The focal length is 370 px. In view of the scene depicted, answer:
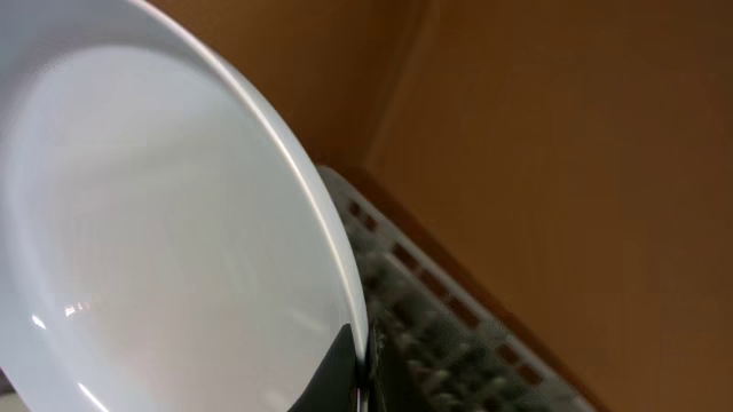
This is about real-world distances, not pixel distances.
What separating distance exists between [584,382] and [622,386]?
0.044 m

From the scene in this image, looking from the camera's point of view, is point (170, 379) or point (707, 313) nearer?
point (170, 379)

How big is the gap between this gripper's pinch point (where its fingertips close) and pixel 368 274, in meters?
0.447

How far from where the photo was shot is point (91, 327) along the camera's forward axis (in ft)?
0.462

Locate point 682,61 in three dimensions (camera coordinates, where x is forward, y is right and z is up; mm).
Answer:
(360, 312, 141)

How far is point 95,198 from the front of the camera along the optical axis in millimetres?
125

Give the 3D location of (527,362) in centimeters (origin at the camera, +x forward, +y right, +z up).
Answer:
(45.6, 20.4, -19.4)

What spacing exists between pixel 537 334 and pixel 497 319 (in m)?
0.109

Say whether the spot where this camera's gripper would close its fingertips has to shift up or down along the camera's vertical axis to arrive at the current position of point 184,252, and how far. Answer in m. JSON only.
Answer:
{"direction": "up", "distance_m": 0.020}

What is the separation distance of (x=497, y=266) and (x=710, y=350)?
244 mm

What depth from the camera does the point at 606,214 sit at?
0.440 metres

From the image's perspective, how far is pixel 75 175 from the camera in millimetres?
124

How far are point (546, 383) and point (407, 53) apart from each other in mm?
489

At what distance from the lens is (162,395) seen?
0.141 metres

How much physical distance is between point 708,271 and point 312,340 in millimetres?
477

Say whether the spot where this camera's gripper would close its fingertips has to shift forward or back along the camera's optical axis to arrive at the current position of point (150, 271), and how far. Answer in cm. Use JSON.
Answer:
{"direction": "forward", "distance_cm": 3.2}

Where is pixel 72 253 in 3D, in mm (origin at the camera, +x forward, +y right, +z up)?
(134, -106, -18)

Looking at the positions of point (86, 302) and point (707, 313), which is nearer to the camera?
point (86, 302)

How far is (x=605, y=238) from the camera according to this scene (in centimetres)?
44.7

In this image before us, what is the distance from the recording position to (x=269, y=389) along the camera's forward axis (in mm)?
121

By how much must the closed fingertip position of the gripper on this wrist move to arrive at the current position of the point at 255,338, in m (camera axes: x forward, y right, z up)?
(0.021, -0.033, -0.007)

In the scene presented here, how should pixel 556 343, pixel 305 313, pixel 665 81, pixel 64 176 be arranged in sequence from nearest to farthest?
pixel 305 313 → pixel 64 176 → pixel 665 81 → pixel 556 343

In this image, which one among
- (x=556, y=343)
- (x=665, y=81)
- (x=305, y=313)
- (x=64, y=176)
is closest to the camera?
(x=305, y=313)

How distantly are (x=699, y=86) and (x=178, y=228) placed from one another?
470 mm

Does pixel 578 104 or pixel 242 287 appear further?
pixel 578 104

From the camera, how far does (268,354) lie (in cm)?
11.5

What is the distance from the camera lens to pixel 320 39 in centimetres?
46.5
